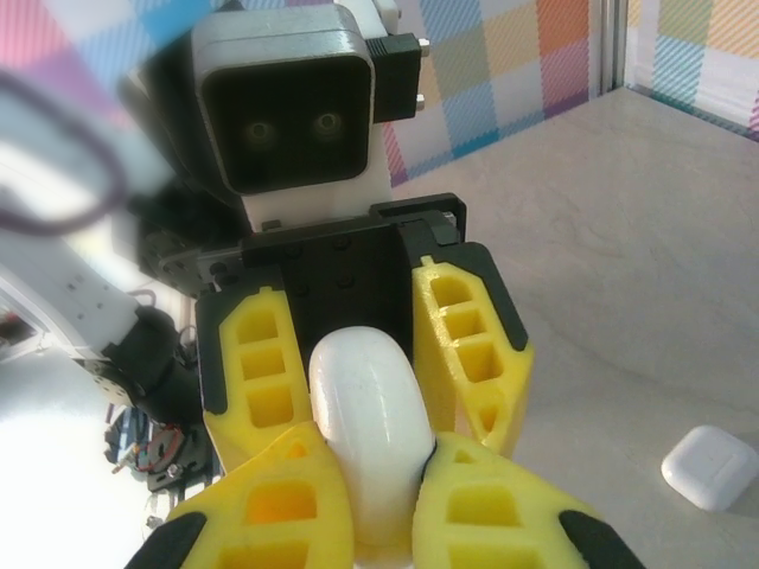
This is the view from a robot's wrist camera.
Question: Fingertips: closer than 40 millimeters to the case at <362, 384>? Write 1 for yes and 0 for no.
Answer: 1

